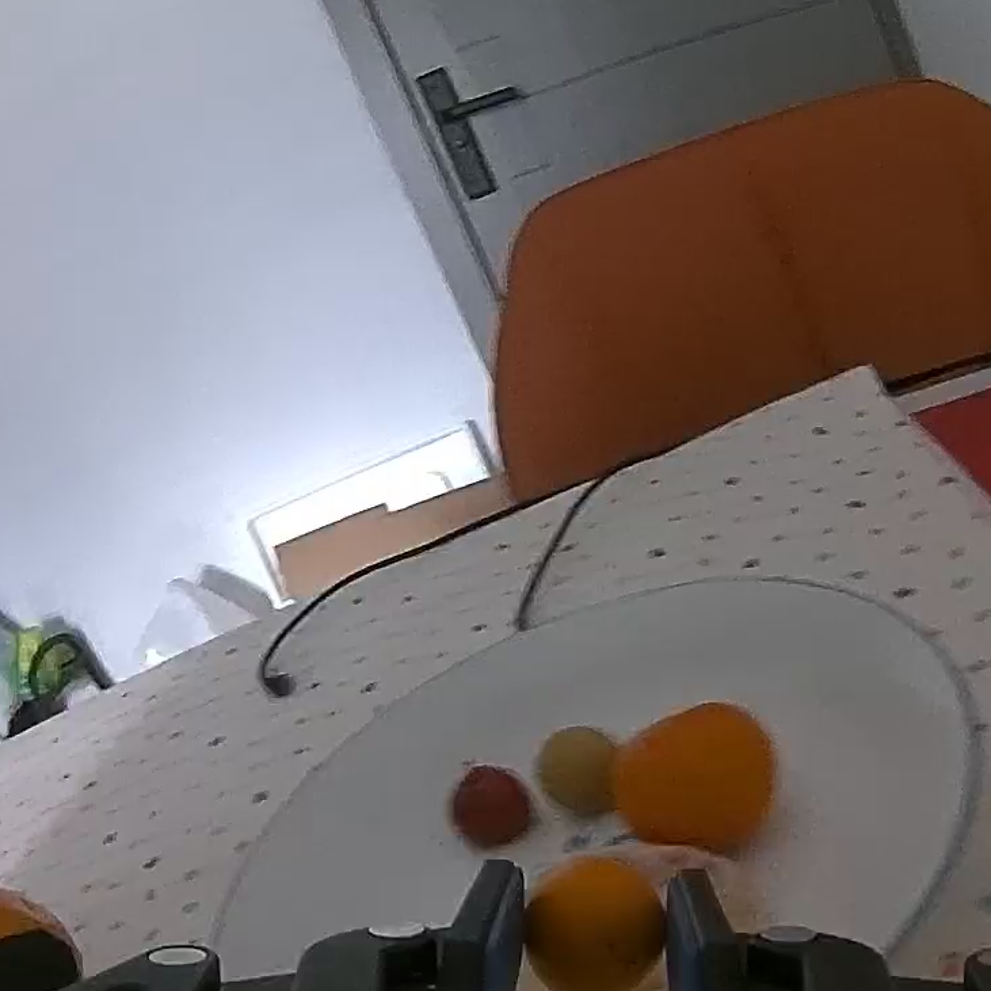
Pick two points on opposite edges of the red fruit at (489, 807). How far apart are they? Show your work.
Actual size ≈ 2.5 cm
Edge pixels: (470, 768), (507, 842)
Size in the image = √((507 − 470)² + (842 − 768)²) = 83 px
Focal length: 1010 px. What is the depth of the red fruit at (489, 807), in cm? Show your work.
Distance = focal length × actual size ÷ size in the image = 1010 × 2.5 ÷ 83 = 30.4 cm
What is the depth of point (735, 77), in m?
1.483
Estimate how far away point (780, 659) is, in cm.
29.6
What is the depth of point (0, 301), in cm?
160.1
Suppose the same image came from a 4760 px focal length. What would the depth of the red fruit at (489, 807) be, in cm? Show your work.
Distance = focal length × actual size ÷ size in the image = 4760 × 2.5 ÷ 83 = 143.4 cm
